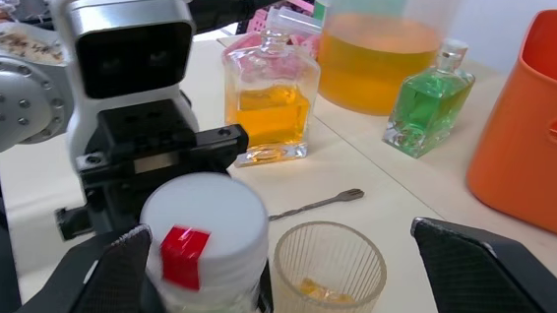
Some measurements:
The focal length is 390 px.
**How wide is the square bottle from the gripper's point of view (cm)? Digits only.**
9.8

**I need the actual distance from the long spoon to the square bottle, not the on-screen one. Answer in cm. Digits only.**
11.7

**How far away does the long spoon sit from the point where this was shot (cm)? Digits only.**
40.5

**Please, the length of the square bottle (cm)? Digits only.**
13.9

